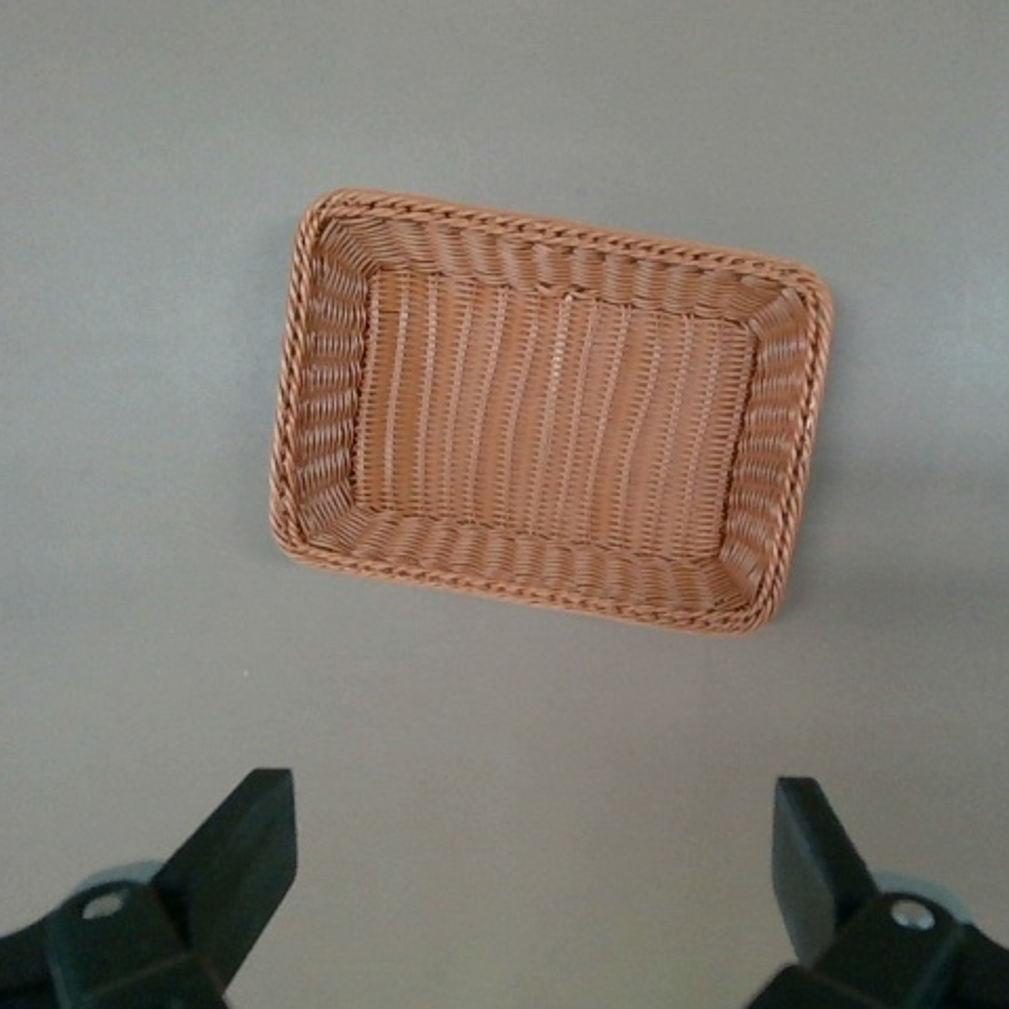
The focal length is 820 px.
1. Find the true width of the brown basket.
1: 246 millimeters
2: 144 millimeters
1: 246 millimeters
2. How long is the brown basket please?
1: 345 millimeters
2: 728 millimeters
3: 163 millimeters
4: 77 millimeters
1: 345 millimeters
